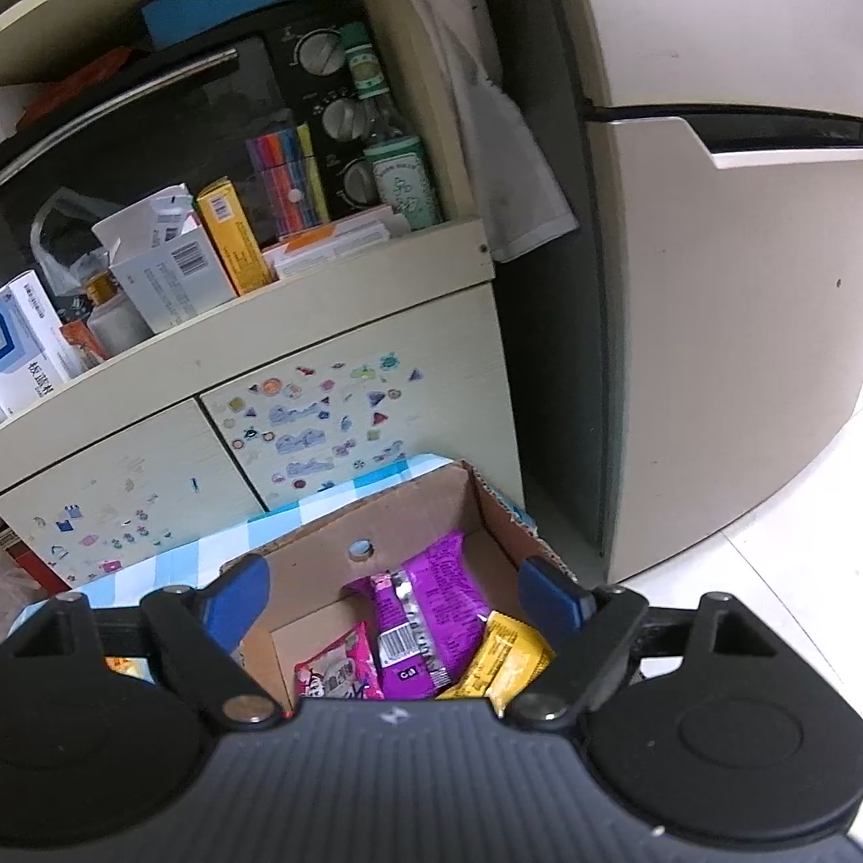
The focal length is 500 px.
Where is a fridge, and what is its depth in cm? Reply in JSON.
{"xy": [689, 342], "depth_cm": 36.2}
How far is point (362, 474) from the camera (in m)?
0.48
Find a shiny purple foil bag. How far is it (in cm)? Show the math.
Pixel: (431, 630)
Endpoints: (378, 636), (483, 600)
Span in pixels = sqrt((483 - 378)**2 + (636 - 600)**2) = 111 px
True span ~ 7.1 cm
Distance = focal length * true span / span in pixels = 500 * 7.1 / 111 = 32.0 cm
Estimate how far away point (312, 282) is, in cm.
36.2
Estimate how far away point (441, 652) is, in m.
0.29
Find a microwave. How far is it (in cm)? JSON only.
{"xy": [172, 118], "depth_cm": 32.7}
